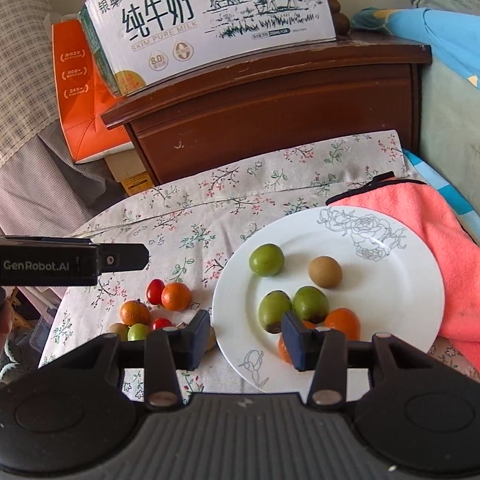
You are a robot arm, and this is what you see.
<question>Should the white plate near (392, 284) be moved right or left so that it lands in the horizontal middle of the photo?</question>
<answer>Left.</answer>
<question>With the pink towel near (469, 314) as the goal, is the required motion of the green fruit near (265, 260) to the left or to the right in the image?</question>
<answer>Right.</answer>
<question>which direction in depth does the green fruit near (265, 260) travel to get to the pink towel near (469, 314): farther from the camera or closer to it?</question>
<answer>Closer.</answer>
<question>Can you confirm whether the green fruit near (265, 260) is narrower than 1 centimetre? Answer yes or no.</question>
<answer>No.</answer>
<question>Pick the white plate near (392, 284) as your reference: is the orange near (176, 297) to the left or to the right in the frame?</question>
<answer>Left.</answer>
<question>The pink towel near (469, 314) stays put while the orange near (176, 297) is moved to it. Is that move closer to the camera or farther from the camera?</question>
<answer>Closer.</answer>
